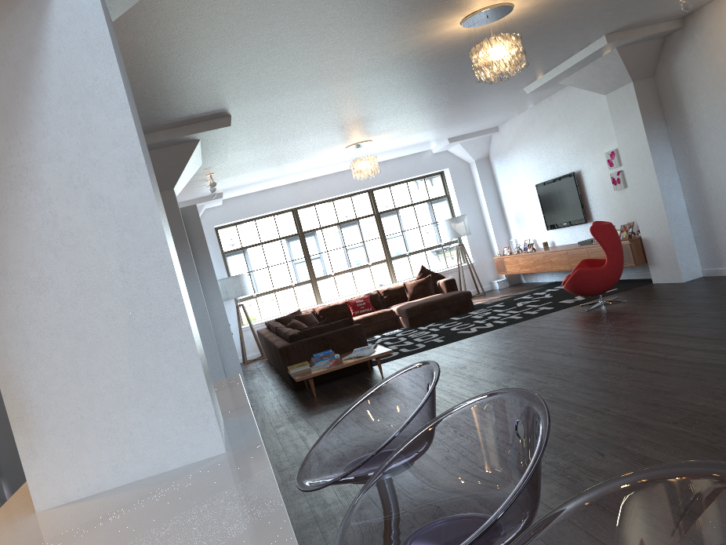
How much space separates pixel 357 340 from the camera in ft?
27.6

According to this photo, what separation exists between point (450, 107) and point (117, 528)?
28.0 ft

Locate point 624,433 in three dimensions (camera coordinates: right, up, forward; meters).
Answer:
(1.49, -0.91, 3.95)

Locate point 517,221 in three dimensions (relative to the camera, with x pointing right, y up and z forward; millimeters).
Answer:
(2927, 963, 13160)

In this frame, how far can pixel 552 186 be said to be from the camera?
11445 millimetres

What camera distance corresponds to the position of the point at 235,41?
4754 mm

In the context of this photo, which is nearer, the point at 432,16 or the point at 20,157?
the point at 20,157

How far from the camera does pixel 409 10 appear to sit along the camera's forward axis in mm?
5078

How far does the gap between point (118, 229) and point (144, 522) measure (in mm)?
934

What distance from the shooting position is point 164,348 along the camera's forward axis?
225 centimetres

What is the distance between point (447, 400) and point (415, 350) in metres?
3.03

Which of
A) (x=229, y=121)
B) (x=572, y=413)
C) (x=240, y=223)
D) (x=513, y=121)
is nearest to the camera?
(x=572, y=413)

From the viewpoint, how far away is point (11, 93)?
2.17m

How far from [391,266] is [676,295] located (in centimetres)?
665

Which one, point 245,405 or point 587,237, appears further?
point 587,237

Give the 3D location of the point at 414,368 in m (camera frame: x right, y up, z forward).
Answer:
(0.16, -0.30, 2.13)

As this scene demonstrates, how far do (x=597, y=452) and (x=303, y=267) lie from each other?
1005cm

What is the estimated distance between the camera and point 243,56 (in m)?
5.09

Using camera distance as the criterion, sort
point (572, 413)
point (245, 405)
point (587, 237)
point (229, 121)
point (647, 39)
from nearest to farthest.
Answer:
point (245, 405) < point (572, 413) < point (229, 121) < point (647, 39) < point (587, 237)

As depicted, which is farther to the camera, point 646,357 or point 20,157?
point 646,357

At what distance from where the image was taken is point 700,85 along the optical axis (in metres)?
7.87

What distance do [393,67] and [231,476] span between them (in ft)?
17.4

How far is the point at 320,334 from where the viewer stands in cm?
845
